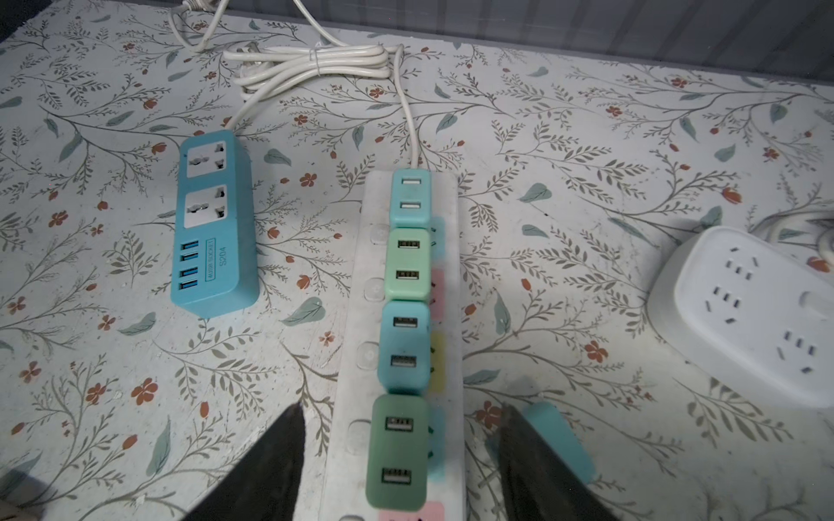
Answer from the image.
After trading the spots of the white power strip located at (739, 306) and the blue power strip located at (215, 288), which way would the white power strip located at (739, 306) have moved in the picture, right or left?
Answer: left
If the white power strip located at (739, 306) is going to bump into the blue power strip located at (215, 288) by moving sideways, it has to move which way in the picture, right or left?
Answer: left
